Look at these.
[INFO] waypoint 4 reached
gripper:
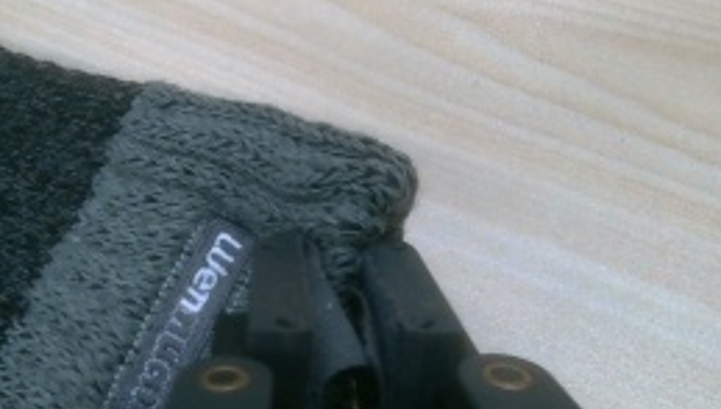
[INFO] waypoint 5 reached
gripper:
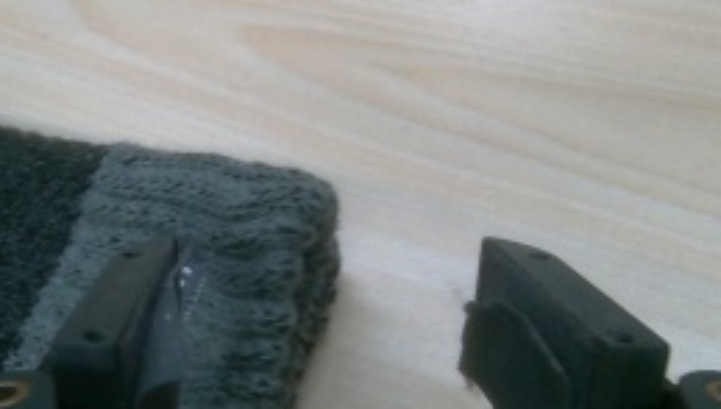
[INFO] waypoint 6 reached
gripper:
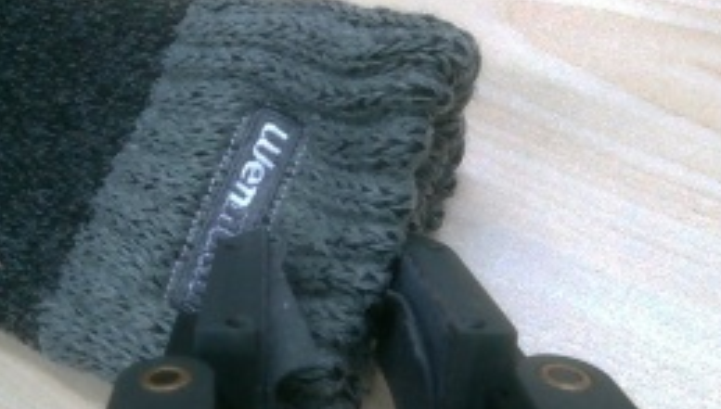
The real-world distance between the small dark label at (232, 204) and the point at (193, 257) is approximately 1 centimetre.
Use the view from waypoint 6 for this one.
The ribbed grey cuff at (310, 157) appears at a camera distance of 10 centimetres.
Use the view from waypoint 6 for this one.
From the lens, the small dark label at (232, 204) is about 10 centimetres away.
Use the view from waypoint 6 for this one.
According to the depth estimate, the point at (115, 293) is 10 centimetres from the camera.
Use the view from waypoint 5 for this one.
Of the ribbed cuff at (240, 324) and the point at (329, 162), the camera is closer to the ribbed cuff at (240, 324).
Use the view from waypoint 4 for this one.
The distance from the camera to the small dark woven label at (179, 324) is 10 centimetres.
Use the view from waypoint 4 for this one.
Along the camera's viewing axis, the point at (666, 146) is 14 centimetres out.
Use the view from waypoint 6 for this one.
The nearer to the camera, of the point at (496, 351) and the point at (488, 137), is the point at (496, 351).
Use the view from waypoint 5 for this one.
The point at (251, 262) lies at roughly 13 centimetres from the camera.
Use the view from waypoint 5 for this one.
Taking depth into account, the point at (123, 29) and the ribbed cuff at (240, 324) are 12 centimetres apart.
